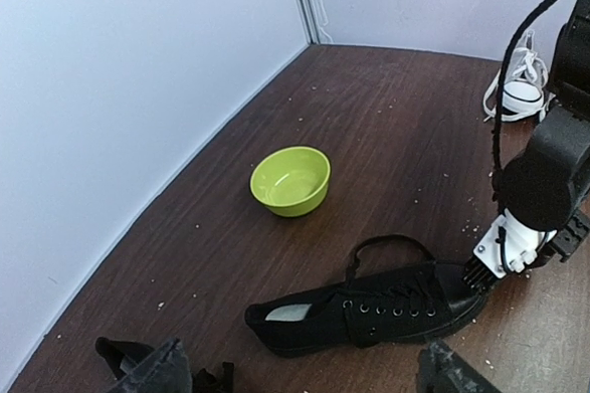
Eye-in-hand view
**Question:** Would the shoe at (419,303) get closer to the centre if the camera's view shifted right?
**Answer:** yes

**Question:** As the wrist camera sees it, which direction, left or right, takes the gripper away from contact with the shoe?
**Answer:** left

